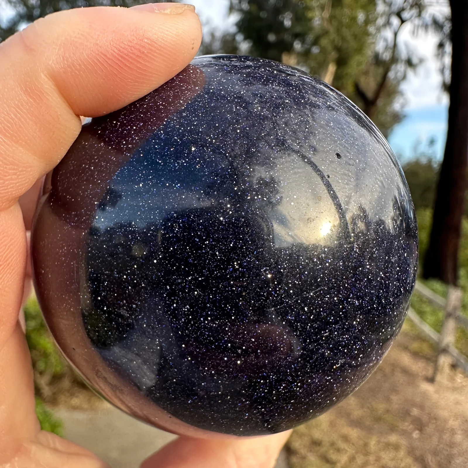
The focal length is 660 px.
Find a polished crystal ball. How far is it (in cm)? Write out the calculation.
Pixel: (226, 249)
Endpoints: (60, 345), (394, 156)
Size in pixels = sqrt((394 - 60)^2 + (345 - 156)^2) = 384 px
Actual size ≈ 6.7 cm
Depth = focal length * actual size / size in pixels = 660 * 6.7 / 384 = 11.5 cm
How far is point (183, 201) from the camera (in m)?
0.114
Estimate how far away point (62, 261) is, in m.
0.118
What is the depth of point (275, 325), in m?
0.114
